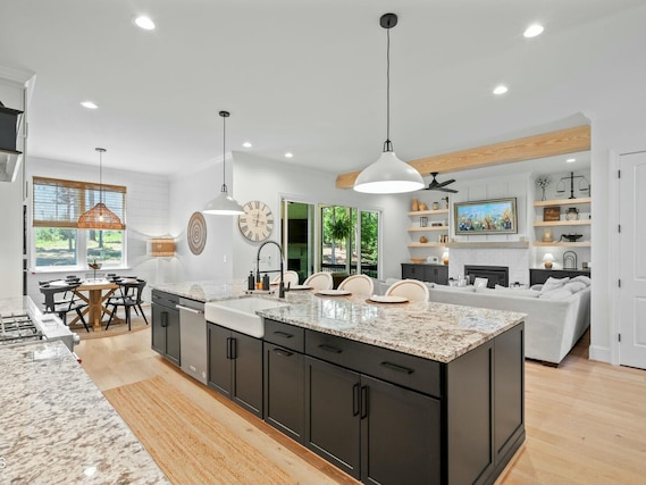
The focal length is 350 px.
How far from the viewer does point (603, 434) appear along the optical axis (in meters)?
2.34

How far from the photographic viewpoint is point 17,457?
68 cm

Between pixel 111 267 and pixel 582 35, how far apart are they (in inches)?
302

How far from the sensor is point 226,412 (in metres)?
2.76

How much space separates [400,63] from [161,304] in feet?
11.0

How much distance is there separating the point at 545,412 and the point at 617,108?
325 cm

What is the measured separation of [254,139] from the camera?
16.0ft

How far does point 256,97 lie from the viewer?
349cm

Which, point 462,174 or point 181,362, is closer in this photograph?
point 181,362

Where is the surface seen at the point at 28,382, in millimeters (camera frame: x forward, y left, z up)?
(1060, 874, -416)

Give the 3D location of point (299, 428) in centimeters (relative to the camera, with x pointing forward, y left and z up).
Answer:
(216, 15, -115)

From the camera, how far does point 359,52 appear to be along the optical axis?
104 inches

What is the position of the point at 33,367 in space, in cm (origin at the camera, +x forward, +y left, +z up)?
(118, 96, -42)

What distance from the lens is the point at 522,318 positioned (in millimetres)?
2187

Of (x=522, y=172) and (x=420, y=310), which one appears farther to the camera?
(x=522, y=172)

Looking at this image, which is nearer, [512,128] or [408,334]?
[408,334]

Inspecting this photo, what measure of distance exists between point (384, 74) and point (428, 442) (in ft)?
8.96

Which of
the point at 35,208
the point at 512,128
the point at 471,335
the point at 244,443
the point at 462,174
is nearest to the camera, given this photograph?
the point at 471,335

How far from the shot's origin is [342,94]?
134 inches

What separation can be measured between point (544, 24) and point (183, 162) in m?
5.64

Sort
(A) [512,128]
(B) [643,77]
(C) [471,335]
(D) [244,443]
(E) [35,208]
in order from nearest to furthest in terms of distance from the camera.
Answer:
1. (C) [471,335]
2. (D) [244,443]
3. (B) [643,77]
4. (A) [512,128]
5. (E) [35,208]

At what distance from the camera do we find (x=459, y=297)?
4055mm

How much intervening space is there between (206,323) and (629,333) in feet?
14.1
